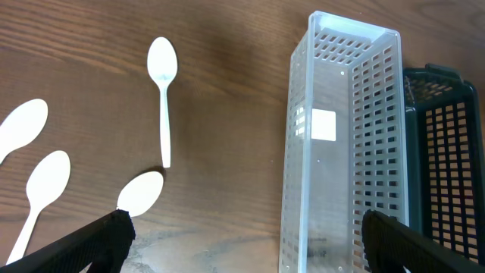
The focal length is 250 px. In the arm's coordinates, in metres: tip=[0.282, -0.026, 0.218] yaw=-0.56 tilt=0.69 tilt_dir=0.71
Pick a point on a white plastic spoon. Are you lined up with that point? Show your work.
White plastic spoon: pixel (23, 125)
Spot straight below the gripper: (199, 197)
Gap right in the picture ~ -0.206 m
Gap up in the picture ~ 0.080 m
Picture right, in the arm's axes = (cos(yaw), sin(yaw)) = (cos(-0.56), sin(-0.56)) = (0.847, -0.531)
Picture up, in the arm's axes = (-sin(yaw), cos(yaw)) = (0.531, 0.847)
Move = gap right * picture right + gap up * picture up = -0.206 * (0.847, -0.531) + 0.080 * (0.531, 0.847) = (-0.132, 0.177) m
New position = tip + move = (0.282, -0.026) + (-0.132, 0.177) = (0.150, 0.151) m
Length of the move = sqrt((-0.132)**2 + 0.177**2) = 0.221 m
Lined up (within 0.02 m)? 0.221 >= 0.02, so no
